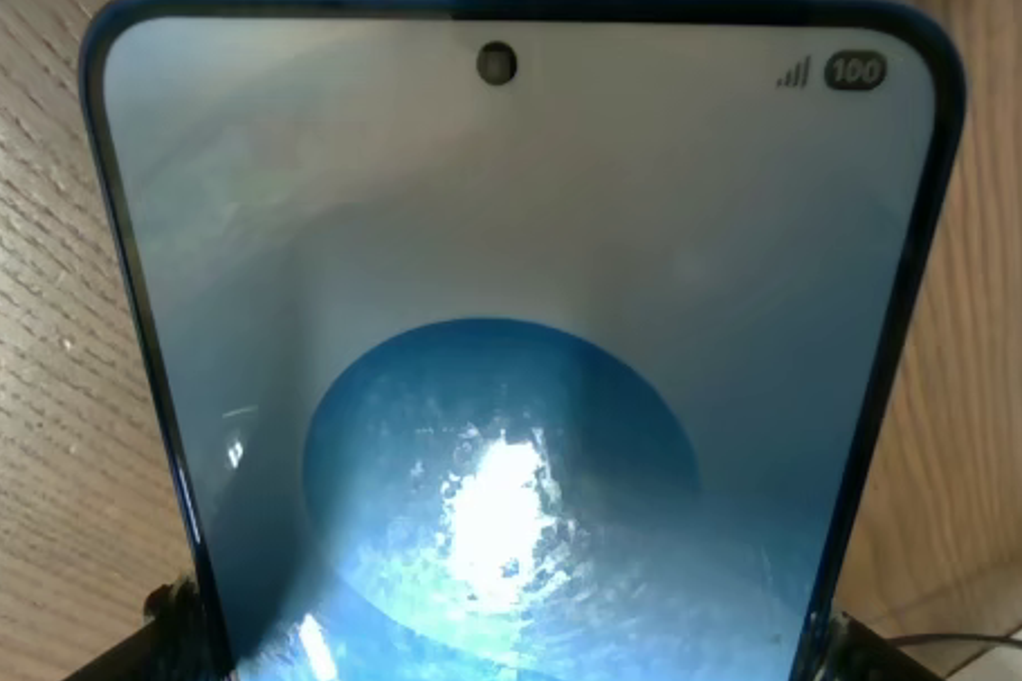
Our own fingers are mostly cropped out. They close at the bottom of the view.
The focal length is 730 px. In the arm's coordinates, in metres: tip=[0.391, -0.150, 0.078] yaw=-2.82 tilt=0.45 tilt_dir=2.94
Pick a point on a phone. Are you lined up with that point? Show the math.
Phone: at (511, 414)
Where the gripper would land: (507, 650)
Error right in the picture ≈ 0.002 m
Error up in the picture ≈ 0.035 m
Picture right, in the arm's axes = (cos(yaw), sin(yaw)) = (cos(-2.82), sin(-2.82)) = (-0.949, -0.316)
Picture up, in the arm's axes = (-sin(yaw), cos(yaw)) = (0.316, -0.949)
Move = error right * picture right + error up * picture up = 0.002 * (-0.949, -0.316) + 0.035 * (0.316, -0.949) = (0.009, -0.034) m
Target = tip + move = (0.391, -0.150) + (0.009, -0.034) = (0.400, -0.184) m
Length of the move = sqrt(0.009^2 + (-0.034)^2) = 0.035 m
Lined up (within 0.02 m)? 0.035 >= 0.02, so no
